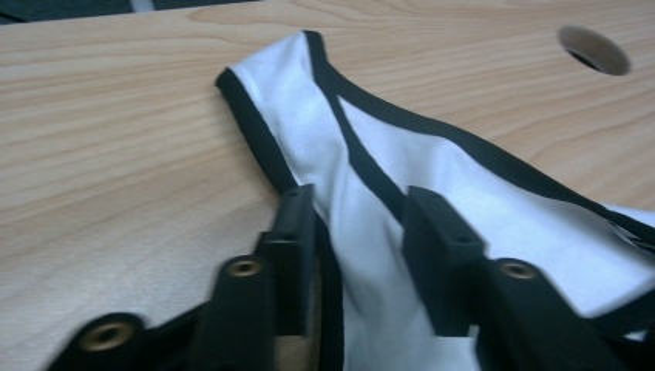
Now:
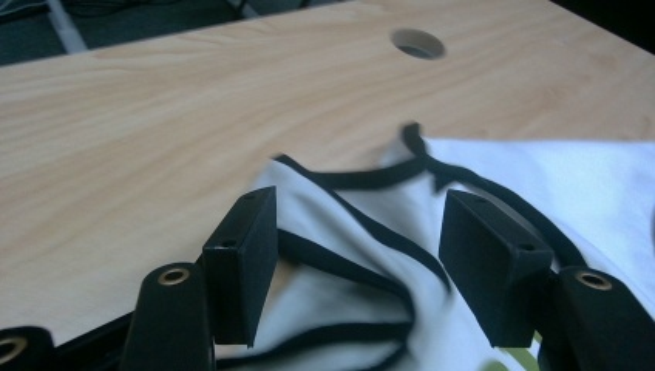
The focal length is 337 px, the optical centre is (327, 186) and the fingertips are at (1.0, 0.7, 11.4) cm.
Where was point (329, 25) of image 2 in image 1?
[480, 10]
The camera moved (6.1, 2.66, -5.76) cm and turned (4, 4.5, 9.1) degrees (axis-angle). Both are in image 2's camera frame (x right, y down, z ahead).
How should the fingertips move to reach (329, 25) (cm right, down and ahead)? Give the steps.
Match in image 1: (480, 10)
Lens distortion: small
Corrected for the turn = (480, 10) rotated by (-4, -4.5, -9.1) degrees = (419, 25)
Parallax in x = 419 - 329 = 90 px
Pixels from centre = 419 - 327 = 92 px
Depth = (focal length * move right - pixels from centre * move ahead) / parallax = (337 * 6.1 - 92 * (-5.76)) / 90 = (2055.7 - (-529.92)) / 90 = 2585.62 / 90 = 28.7 cm
Right of the camera = (x - centre x) * depth / focal length = (329 - 327) * 28.7 / 337 = 0.2 cm
Down from the camera = (y - centre y) * depth / focal length = (25 - 186) * 28.7 / 337 = -13.7 cm
Offset = (right, down, depth) - fingertips = (0.2, -13.7, 28.7) - (1.0, 0.7, 11.4) = (-0.8, -14.4, 17.3) cm
Between the fingers? no
